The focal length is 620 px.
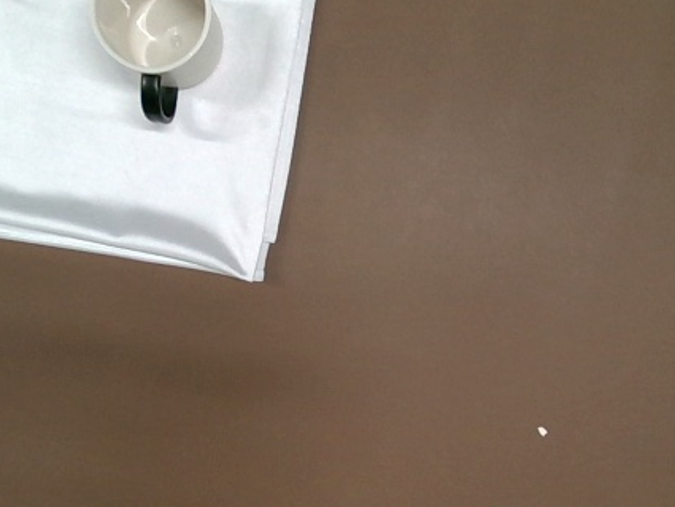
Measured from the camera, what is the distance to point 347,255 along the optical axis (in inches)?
23.09

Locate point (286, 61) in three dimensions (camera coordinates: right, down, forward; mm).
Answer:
(-46, -174, 572)

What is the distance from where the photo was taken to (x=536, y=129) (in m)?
0.58

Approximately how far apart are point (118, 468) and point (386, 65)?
462 mm

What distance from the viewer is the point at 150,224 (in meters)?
0.57

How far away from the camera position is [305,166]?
58.3 centimetres

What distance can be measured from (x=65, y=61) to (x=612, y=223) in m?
0.53

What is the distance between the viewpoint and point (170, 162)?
575 millimetres

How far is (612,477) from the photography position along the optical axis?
0.60m

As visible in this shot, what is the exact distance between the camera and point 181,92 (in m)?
0.57

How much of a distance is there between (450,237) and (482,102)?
0.424 feet

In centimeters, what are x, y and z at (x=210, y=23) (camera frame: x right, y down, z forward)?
(-10.2, -18.5, 51.0)

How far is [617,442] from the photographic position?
59.7 cm

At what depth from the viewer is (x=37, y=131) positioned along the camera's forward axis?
1.883ft

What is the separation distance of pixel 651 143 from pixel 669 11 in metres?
0.12

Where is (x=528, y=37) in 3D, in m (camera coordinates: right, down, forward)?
(0.178, -0.201, 0.581)

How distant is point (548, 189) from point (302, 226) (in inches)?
9.34

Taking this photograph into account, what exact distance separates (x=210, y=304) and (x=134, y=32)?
25.7cm
